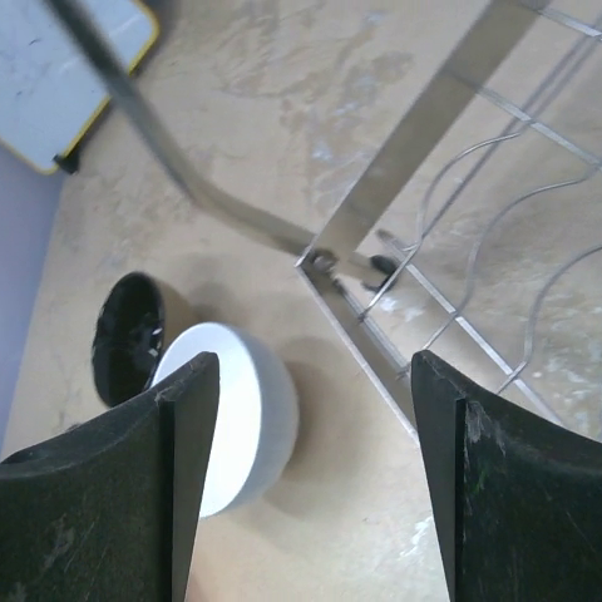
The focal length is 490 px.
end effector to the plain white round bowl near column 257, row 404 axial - 1.8 inches
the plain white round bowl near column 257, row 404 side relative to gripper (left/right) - left
